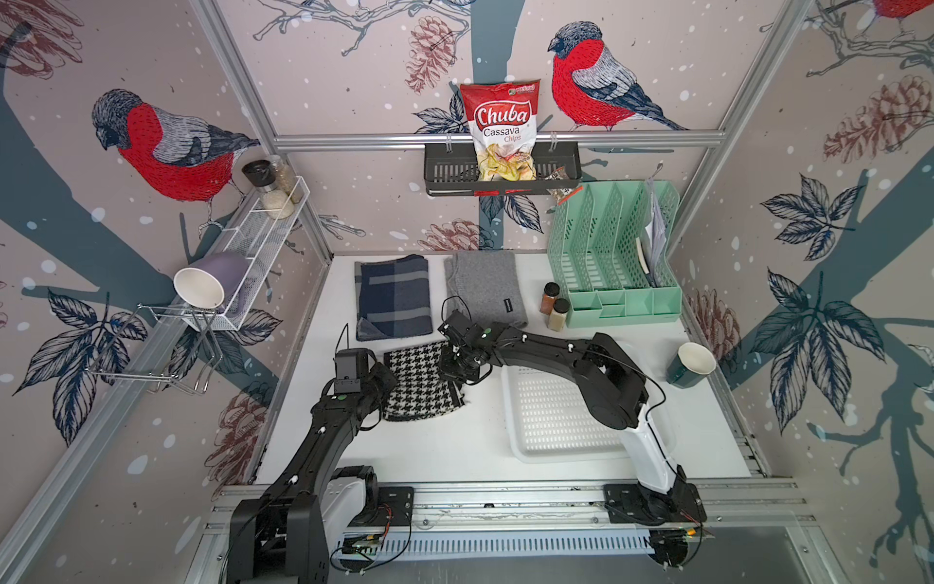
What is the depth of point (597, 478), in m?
0.789
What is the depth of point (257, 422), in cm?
89.5
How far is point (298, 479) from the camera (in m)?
0.456
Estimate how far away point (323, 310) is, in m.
1.087
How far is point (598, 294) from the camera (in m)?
1.008
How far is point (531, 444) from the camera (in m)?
0.828
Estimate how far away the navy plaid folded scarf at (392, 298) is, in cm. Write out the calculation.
Actual span ≈ 22.9 cm
Opposite edges: (355, 300), (430, 295)
Apparent span = √((430 - 355)² + (300 - 295)²) = 75 px
Focal length ≈ 350 px
Distance from the camera = focal length × actual span / apparent span = 350 × 22.9 / 75 = 106.9 cm
